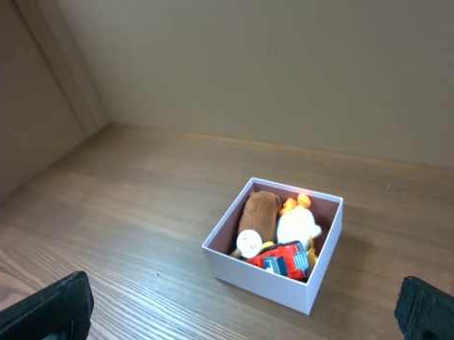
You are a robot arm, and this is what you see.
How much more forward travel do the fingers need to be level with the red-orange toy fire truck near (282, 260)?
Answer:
0.322 meters
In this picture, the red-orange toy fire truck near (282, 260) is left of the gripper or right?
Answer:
Right
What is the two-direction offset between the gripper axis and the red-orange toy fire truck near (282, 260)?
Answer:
0.049 meters right, 0.258 meters down
